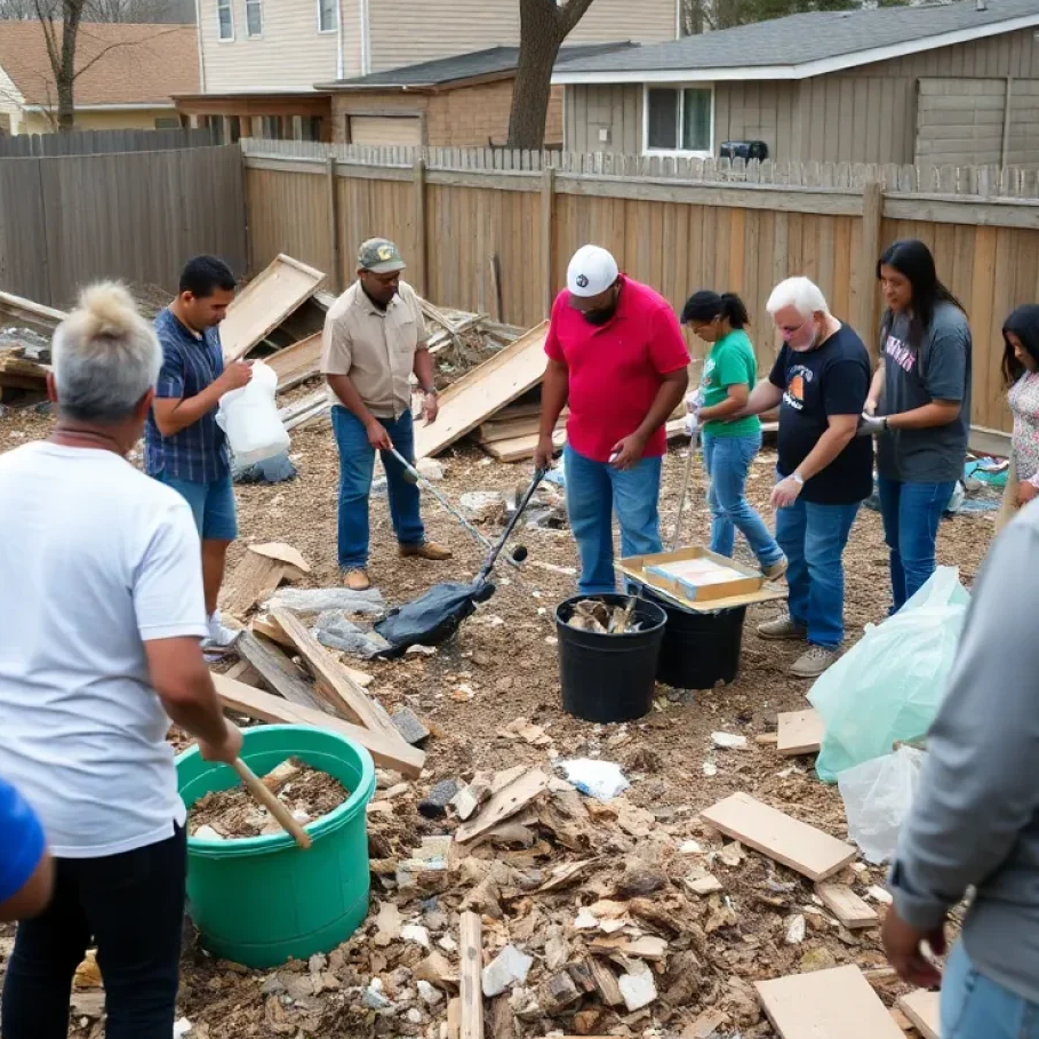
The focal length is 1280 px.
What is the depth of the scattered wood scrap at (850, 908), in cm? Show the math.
Endpoints: (821, 883), (870, 928)
Real span ~ 20.2 cm
Span in pixels = sqrt((870 - 821)**2 + (928 - 883)**2) = 67 px
Depth = focal length * real span / span in pixels = 1280 * 20.2 / 67 = 385.9 cm
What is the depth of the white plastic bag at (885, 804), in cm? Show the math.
Endpoints: (904, 745), (874, 864)
Real span ~ 39.8 cm
Span in pixels = sqrt((904 - 874)**2 + (864 - 745)**2) = 123 px
Depth = focal length * real span / span in pixels = 1280 * 39.8 / 123 = 414.2 cm
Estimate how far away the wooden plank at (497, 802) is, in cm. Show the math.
Endpoints: (454, 837), (547, 774)
Real span ~ 37.7 cm
Span in pixels = sqrt((547 - 454)**2 + (837 - 774)**2) = 112 px
Depth = focal length * real span / span in pixels = 1280 * 37.7 / 112 = 430.9 cm
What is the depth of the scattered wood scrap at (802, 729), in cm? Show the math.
Endpoints: (802, 709), (801, 755)
Real span ~ 17.7 cm
Span in pixels = sqrt((802 - 801)**2 + (755 - 709)**2) = 46 px
Depth = focal length * real span / span in pixels = 1280 * 17.7 / 46 = 492.5 cm
